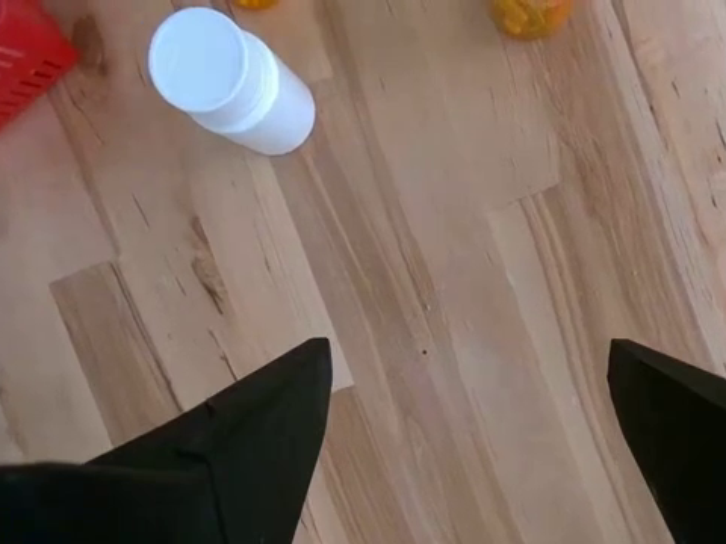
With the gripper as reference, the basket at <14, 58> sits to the left.
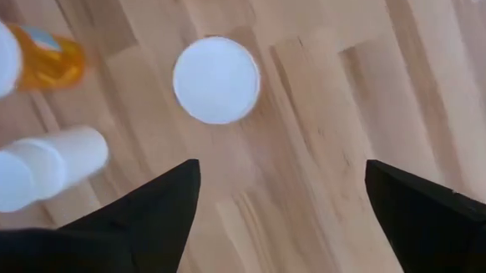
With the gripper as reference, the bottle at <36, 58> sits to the left.
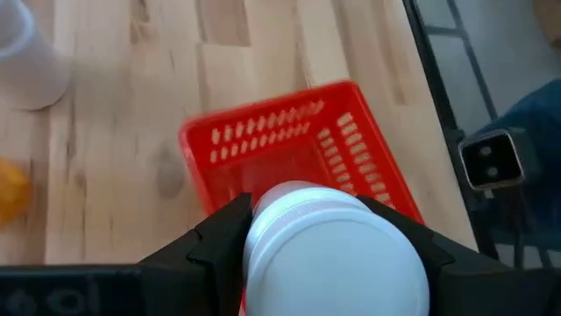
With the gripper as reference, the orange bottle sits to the left.
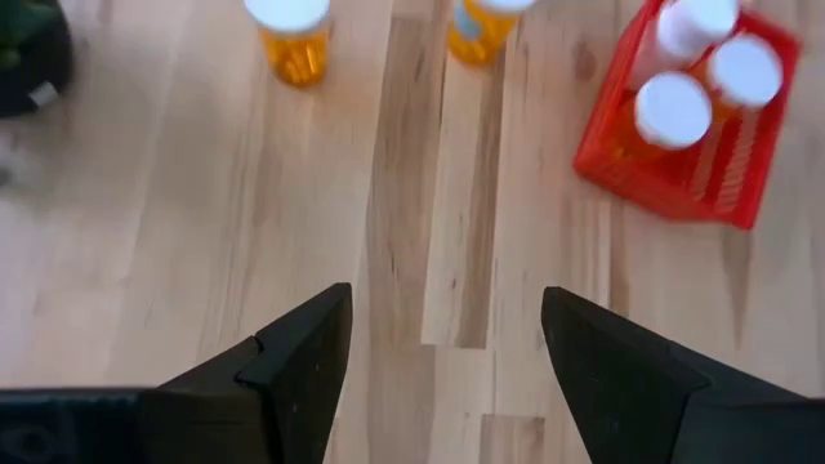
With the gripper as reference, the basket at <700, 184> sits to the right.
